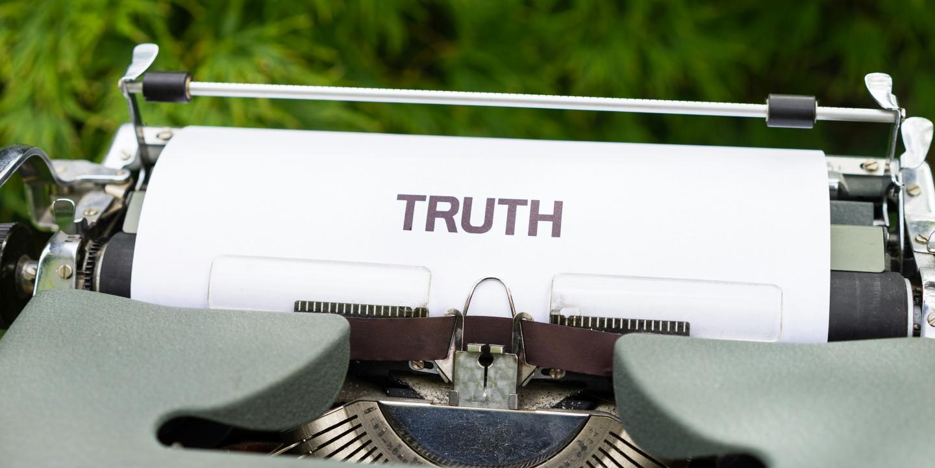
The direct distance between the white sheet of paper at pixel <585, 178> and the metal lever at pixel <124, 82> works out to 0.160 metres.
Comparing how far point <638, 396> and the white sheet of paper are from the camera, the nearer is point <638, 396>.
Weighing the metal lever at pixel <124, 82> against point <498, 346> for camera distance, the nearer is point <498, 346>.
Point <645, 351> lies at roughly 0.368 metres from the camera.
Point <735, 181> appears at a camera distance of 0.414 metres.
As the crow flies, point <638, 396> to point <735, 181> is 0.090 metres.
